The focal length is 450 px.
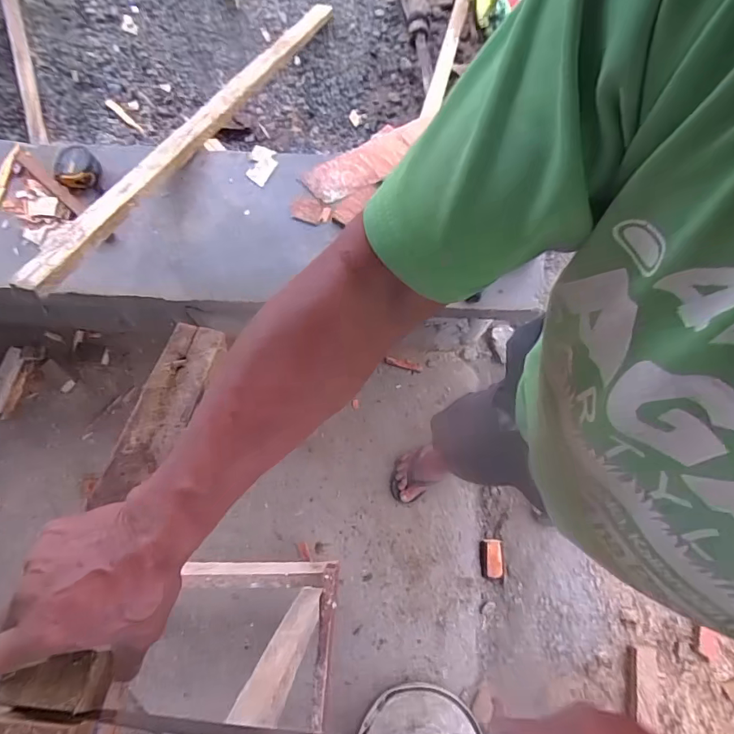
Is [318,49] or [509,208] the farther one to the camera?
[318,49]

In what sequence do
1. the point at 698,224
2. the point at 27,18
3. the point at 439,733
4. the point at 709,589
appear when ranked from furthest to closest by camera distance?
the point at 27,18 > the point at 439,733 > the point at 709,589 > the point at 698,224

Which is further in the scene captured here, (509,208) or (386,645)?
(386,645)

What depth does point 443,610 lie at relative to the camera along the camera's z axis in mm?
1177

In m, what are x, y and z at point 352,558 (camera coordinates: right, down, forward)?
(-0.042, 0.525, 1.196)

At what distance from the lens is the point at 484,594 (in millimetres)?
1207

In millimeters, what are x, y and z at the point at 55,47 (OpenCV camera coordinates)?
(-956, -973, 1395)

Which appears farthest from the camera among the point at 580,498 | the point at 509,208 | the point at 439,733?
the point at 439,733

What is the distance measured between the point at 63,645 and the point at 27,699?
3.6 centimetres

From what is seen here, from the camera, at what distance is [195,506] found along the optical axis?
0.267 metres

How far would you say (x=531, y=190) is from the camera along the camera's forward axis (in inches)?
8.02

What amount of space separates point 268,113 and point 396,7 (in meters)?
0.556

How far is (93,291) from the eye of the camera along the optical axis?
880 millimetres

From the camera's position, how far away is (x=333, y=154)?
4.647ft

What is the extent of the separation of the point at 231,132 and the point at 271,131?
0.409 ft

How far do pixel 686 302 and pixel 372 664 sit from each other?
1.232 meters

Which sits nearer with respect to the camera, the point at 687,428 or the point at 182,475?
the point at 687,428

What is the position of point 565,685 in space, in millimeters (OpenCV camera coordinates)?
(518, 839, 1158)

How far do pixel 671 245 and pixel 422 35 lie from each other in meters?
1.417

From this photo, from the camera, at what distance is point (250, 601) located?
3.774 ft

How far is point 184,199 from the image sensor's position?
0.936m

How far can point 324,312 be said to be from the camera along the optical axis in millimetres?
268

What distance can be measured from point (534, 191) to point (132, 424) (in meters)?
0.336
